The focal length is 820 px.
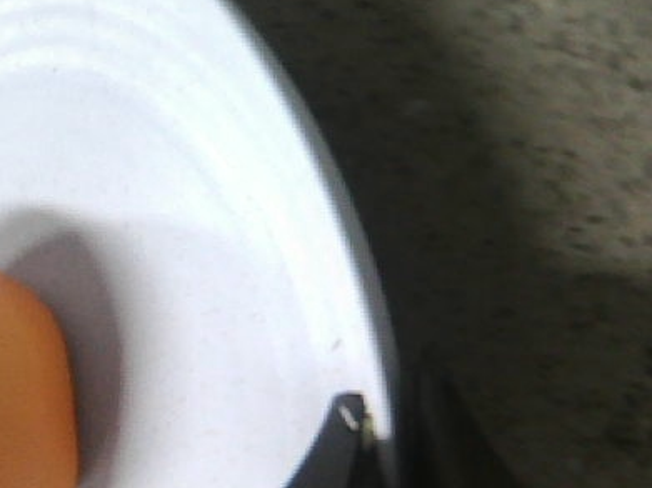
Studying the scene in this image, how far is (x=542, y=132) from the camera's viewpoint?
0.143m

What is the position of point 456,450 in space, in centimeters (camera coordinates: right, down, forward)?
(1.5, 2.3, 9.3)

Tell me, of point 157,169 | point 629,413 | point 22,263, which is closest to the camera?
point 629,413

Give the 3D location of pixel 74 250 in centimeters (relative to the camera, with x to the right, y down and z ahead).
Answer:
(-5.2, 0.1, 17.6)

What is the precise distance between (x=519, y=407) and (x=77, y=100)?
0.107 metres

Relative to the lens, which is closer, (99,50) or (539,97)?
(539,97)

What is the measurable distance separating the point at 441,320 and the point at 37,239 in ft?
0.292

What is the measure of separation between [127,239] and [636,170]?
0.098 metres

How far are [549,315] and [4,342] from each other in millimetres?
100

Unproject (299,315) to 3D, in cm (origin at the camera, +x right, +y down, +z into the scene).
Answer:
(-0.5, 1.2, 14.1)

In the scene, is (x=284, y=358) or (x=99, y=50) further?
(x=99, y=50)

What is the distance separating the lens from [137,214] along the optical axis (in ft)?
0.542

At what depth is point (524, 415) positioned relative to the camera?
0.478 ft

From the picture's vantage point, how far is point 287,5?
168mm

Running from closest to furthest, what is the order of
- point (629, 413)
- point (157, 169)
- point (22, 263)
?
1. point (629, 413)
2. point (157, 169)
3. point (22, 263)

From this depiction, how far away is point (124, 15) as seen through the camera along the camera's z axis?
0.520 feet

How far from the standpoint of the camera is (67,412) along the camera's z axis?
0.557 feet

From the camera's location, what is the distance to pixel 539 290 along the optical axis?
144 mm

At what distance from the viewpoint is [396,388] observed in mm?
106

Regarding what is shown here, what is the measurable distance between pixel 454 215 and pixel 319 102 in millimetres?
37

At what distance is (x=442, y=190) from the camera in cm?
15.2

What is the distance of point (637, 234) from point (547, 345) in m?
0.025

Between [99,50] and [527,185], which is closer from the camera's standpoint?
[527,185]
